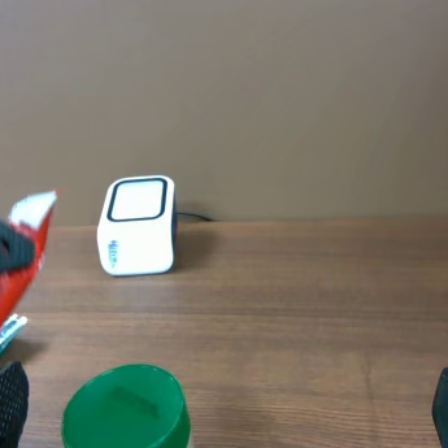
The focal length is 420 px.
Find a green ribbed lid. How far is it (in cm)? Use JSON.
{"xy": [126, 426], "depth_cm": 21.3}
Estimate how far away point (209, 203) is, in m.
0.64
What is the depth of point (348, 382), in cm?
33.7
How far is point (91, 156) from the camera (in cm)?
62.0
